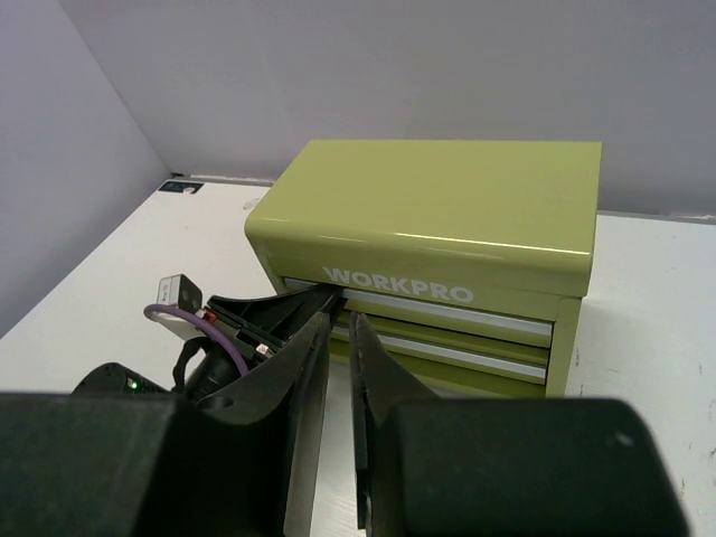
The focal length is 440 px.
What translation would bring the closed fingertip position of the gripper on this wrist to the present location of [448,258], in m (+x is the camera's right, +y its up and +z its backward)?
(0.070, 0.028, -0.162)

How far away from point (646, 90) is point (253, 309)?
0.48m

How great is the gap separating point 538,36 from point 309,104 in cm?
34.2

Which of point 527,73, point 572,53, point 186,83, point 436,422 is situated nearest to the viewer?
point 436,422

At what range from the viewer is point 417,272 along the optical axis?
0.34 meters

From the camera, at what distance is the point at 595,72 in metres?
0.49

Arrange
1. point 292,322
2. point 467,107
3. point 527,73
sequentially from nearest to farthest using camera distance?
point 292,322
point 527,73
point 467,107

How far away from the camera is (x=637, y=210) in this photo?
0.59m

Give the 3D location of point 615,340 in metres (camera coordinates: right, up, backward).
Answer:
(0.266, -0.068, -0.449)

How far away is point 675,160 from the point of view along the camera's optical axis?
525mm

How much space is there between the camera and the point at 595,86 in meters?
0.50

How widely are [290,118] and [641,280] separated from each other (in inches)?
21.93

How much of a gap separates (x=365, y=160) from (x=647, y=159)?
1.237ft

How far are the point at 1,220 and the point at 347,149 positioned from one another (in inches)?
25.35

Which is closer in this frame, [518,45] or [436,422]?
[436,422]

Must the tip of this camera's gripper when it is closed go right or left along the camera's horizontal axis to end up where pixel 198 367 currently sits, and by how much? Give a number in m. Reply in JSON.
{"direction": "left", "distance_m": 0.126}

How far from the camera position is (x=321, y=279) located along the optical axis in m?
0.39

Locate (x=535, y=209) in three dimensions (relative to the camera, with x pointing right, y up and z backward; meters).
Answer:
(0.126, 0.046, -0.310)

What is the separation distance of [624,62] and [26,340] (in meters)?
0.90

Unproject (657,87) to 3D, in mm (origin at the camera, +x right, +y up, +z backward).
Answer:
(328, 206, -476)

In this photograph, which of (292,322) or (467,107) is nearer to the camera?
(292,322)

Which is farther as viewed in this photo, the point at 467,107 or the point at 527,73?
the point at 467,107

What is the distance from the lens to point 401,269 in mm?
340

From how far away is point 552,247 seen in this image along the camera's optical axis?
28.4 centimetres

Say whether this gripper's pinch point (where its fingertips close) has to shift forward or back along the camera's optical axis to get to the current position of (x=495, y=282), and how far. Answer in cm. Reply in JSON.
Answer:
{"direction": "forward", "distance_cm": 16.1}

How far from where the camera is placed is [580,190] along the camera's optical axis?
0.31 metres

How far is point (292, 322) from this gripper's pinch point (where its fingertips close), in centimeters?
24.3
